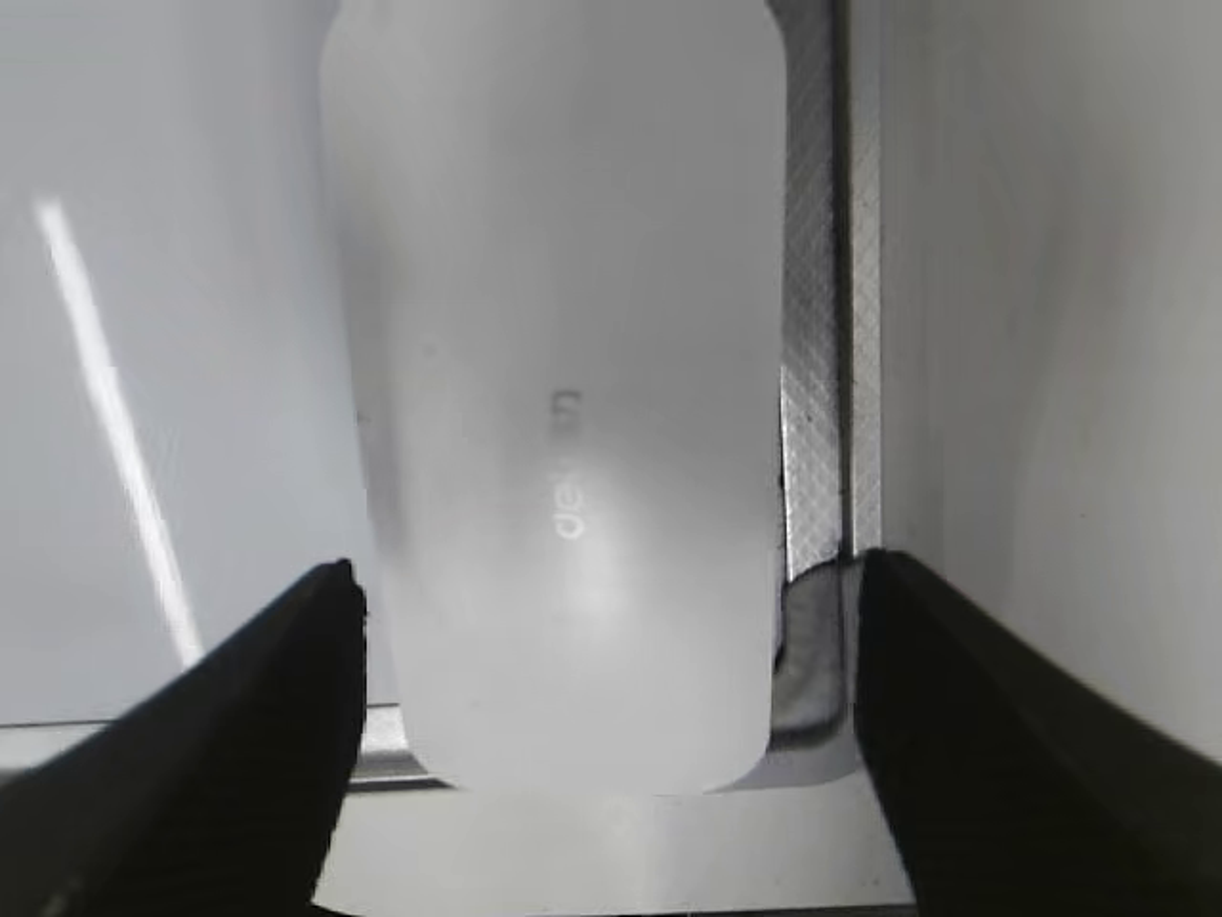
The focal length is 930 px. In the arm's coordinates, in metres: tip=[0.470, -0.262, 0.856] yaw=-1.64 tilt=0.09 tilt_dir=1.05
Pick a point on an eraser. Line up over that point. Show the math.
Eraser: pixel (554, 383)
Where the gripper would land: (615, 535)
Error right in the image ≈ -0.010 m
Error up in the image ≈ 0.023 m
Image right, in the arm's axes = (cos(yaw), sin(yaw)) = (cos(-1.64), sin(-1.64)) = (-0.069, -0.998)
Image up, in the arm's axes = (-sin(yaw), cos(yaw)) = (0.998, -0.069)
Move = error right * image right + error up * image up = -0.010 * (-0.069, -0.998) + 0.023 * (0.998, -0.069) = (0.024, 0.008) m
Goal = tip + move = (0.470, -0.262) + (0.024, 0.008) = (0.494, -0.254) m
Length of the move = sqrt(0.024^2 + 0.008^2) = 0.025 m
Lined up to begin with (within 0.02 m)? 0.025 >= 0.02, so no
